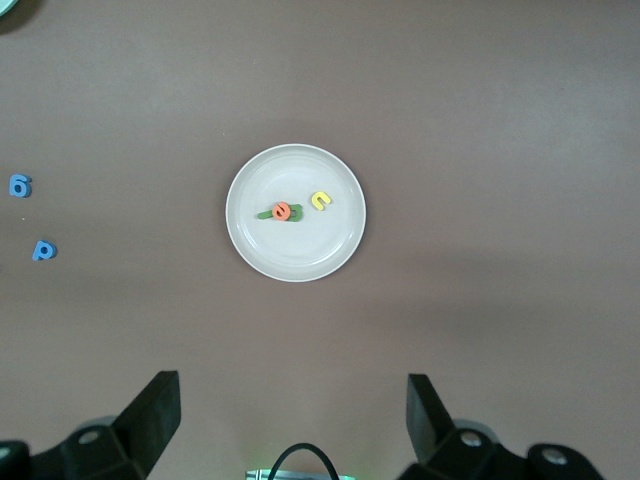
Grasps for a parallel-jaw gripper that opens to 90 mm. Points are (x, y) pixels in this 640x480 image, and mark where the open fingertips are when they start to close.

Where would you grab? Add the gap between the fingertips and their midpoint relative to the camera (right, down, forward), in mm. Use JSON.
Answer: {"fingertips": [[270, 200], [295, 224]], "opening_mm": 50, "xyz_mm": [-58, -43, 569]}

